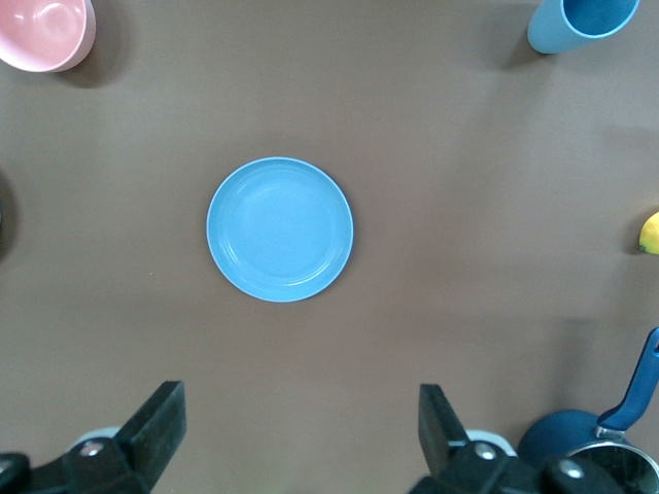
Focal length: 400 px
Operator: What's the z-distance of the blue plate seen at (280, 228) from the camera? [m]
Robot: The camera is 0.559 m from the blue plate seen at (280, 228).
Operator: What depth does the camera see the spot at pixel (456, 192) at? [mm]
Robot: The camera is 549 mm from the spot at pixel (456, 192).
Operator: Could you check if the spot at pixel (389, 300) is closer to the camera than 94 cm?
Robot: Yes
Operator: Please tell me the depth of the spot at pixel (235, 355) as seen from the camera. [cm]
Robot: About 60.3 cm.
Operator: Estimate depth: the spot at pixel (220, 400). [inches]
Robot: Looks like 24.3 in.
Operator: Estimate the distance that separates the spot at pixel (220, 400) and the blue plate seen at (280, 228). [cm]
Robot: Just about 28.9 cm.
